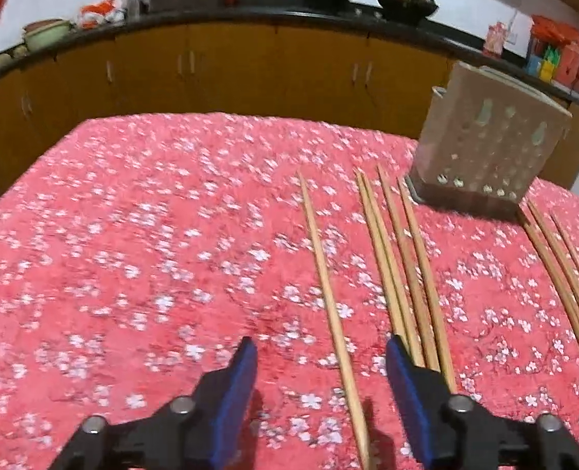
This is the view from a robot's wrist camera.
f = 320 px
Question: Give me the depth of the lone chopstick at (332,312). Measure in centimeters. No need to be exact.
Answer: 18

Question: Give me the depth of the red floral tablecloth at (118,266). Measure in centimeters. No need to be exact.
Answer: 20

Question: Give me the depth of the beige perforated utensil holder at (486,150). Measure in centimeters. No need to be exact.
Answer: 24

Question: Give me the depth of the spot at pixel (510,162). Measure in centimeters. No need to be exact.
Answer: 24

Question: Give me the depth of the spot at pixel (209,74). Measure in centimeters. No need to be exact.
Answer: 123

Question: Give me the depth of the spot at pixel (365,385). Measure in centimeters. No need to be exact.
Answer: 15

